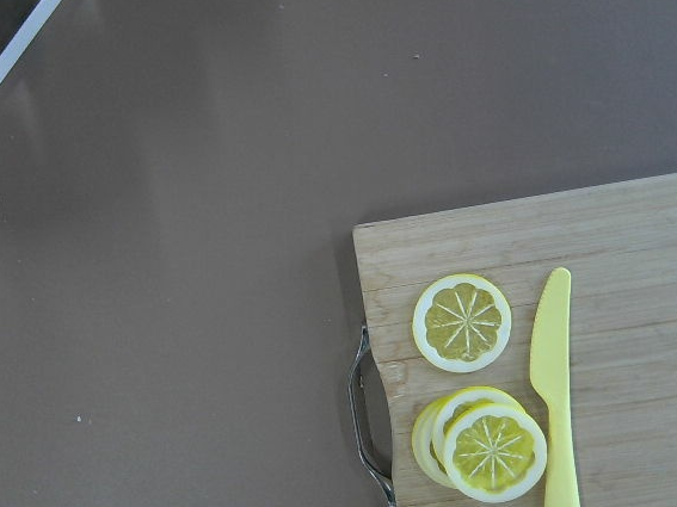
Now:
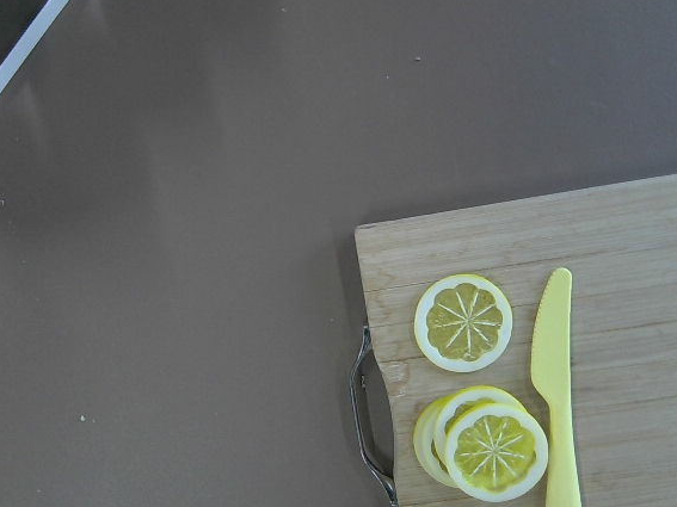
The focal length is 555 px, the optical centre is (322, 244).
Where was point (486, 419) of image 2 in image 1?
[485, 419]
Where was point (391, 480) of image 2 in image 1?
[389, 480]
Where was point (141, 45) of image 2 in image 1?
[137, 43]
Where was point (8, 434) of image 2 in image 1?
[4, 435]
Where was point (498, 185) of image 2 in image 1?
[497, 184]
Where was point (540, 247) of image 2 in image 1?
[539, 247]
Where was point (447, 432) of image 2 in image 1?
[445, 433]
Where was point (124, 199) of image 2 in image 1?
[120, 198]
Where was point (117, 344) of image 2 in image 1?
[114, 344]
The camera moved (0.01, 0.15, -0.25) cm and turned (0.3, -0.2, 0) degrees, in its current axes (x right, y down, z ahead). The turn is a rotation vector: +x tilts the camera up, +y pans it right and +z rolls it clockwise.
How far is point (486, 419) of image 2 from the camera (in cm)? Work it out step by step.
Same point in image 1: (485, 419)
Lens distortion: small
Corrected for the turn = (485, 419) rotated by (-0.3, 0.2, 0) degrees = (487, 422)
Disparity in y = 422 - 419 = 3 px, too small to triangulate
Depth ~ 31.7 cm
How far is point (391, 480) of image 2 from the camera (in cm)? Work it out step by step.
Same point in image 1: (389, 480)
Lens distortion: small
Corrected for the turn = (389, 480) rotated by (-0.3, 0.2, 0) degrees = (391, 484)
Disparity in y = 484 - 480 = 4 px, too small to triangulate
Depth ~ 34.6 cm
